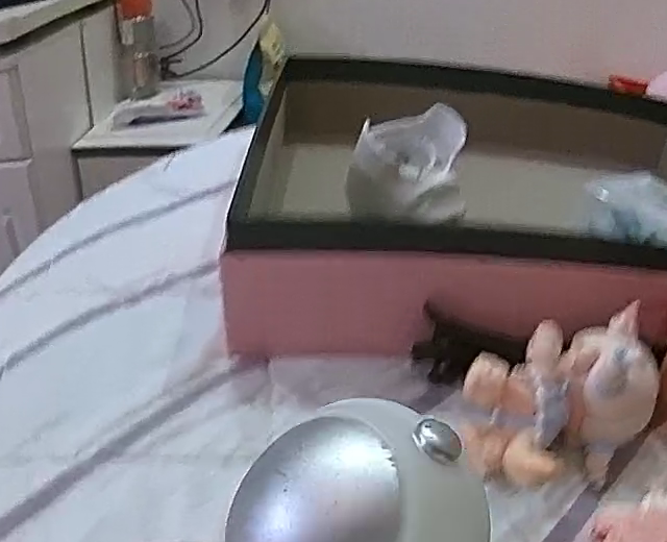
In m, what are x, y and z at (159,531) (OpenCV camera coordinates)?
(-0.052, 0.073, 0.171)

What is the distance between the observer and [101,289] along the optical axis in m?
0.28

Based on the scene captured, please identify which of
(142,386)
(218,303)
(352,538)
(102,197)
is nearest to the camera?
(352,538)

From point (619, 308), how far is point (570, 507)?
3.22 inches

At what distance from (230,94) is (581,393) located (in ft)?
4.25

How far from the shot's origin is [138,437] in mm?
203

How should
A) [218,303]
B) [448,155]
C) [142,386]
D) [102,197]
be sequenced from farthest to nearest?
[102,197], [448,155], [218,303], [142,386]

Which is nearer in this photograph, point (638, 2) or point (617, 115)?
point (617, 115)

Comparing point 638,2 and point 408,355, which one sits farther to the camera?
point 638,2

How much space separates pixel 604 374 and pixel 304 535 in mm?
143

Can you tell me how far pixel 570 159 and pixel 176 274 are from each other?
282 mm

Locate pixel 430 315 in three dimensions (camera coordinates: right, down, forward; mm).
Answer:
(34, 15, 224)

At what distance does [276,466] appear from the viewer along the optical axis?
9.1cm

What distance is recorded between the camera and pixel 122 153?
1197mm

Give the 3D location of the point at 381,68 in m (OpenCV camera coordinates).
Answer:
(0.029, -0.135, 0.411)

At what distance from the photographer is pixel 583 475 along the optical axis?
19.5 cm

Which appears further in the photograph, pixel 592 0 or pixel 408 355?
pixel 592 0

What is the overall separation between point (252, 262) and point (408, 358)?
0.07m

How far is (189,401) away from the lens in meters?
0.22

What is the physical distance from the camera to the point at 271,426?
0.21m

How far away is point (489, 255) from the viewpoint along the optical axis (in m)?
0.22

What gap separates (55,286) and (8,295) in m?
0.03

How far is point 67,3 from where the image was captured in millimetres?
1083
